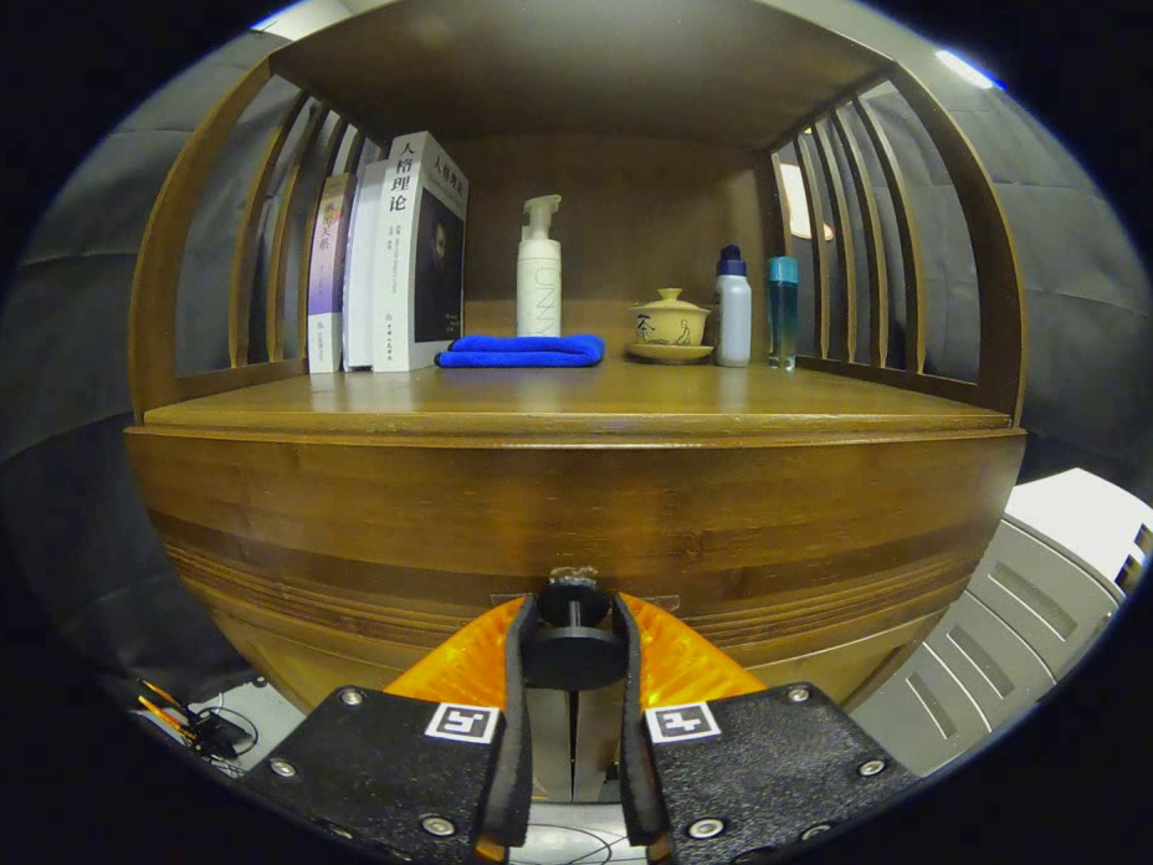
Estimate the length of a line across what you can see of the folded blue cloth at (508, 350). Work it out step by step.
Actual span ~ 14.2 cm
Edge pixels: (441, 351), (604, 350)
Span in the image = sqrt((604 - 441)**2 + (351 - 350)**2) = 163 px
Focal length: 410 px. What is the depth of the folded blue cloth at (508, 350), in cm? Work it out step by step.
Distance from the camera = focal length * actual span / span in the image = 410 * 14.2 / 163 = 35.7 cm
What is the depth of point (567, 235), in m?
0.440
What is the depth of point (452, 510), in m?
0.141
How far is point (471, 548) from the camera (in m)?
0.144
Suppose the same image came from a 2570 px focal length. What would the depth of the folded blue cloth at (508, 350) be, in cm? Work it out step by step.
Distance from the camera = focal length * actual span / span in the image = 2570 * 14.2 / 163 = 223.9 cm
